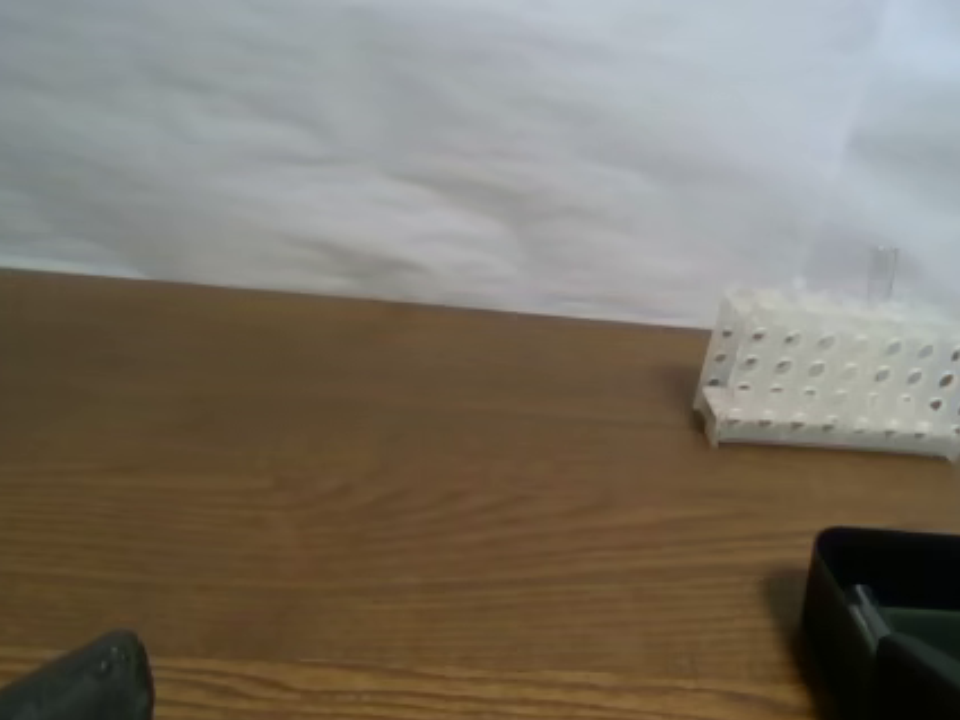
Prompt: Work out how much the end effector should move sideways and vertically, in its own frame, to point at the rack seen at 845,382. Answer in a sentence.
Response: In the gripper frame, pointing the fingers straight at the rack seen at 845,382 calls for a shift of 0.21 m right and 0.12 m down.

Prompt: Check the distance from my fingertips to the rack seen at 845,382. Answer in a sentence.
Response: The separation between the fingertips and the rack seen at 845,382 measures 0.43 m.

